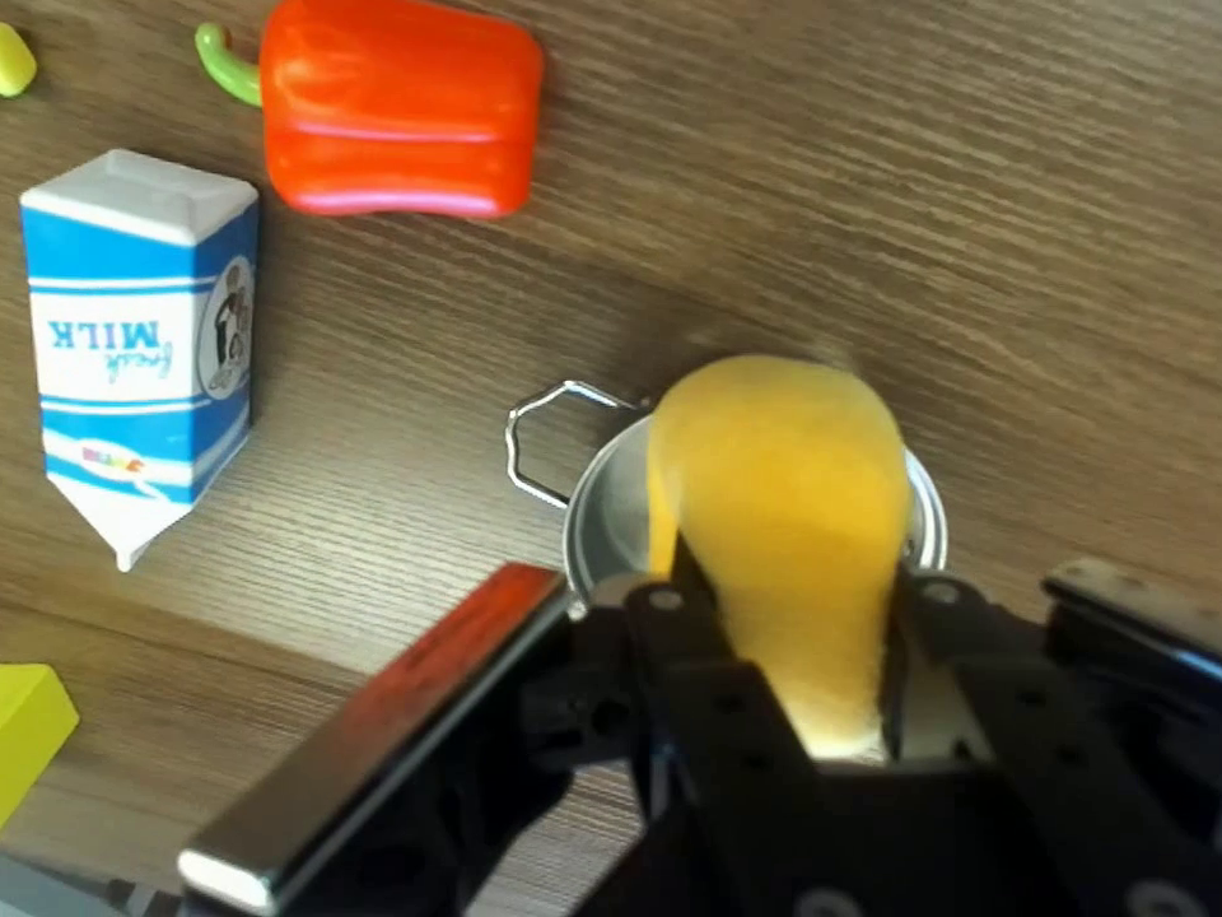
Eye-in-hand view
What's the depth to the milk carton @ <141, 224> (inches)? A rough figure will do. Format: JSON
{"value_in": 8}

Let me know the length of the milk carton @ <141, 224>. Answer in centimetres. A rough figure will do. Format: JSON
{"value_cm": 10}

